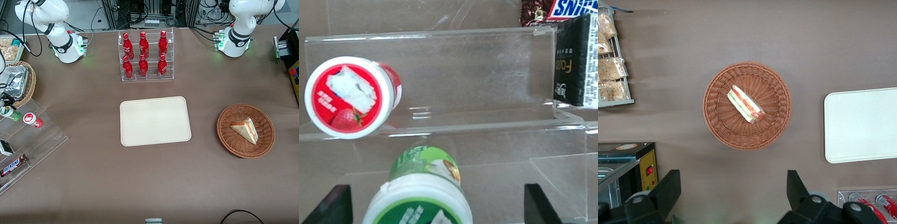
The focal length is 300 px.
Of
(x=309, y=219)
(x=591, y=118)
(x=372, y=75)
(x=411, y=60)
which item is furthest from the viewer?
(x=411, y=60)

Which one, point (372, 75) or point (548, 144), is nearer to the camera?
point (372, 75)

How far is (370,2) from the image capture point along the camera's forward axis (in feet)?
1.146

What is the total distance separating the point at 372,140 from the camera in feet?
0.722

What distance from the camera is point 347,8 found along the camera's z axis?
13.76 inches

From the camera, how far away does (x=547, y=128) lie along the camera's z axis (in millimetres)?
223

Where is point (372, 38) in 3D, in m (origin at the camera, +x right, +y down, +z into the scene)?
(-0.070, -0.069, 0.274)

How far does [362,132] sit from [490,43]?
0.147 metres

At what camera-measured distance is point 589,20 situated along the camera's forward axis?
8.59 inches

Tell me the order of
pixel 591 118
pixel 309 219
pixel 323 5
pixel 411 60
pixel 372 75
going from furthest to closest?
pixel 323 5
pixel 411 60
pixel 591 118
pixel 372 75
pixel 309 219

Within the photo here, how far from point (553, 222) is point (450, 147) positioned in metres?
0.122

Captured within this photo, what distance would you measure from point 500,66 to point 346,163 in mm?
159

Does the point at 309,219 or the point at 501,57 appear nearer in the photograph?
the point at 309,219

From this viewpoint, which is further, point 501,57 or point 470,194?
point 501,57

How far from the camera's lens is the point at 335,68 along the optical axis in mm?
190

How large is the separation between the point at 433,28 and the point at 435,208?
0.860 ft

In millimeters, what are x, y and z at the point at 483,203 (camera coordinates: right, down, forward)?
(27, 69, 230)

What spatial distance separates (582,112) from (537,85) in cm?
5.0

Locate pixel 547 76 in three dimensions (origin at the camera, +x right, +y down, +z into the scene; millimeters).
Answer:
(96, -34, 281)

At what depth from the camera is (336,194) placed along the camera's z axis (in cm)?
13.2

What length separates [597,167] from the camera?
0.229 meters

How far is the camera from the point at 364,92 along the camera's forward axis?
0.193 meters

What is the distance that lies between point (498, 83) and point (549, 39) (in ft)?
0.215
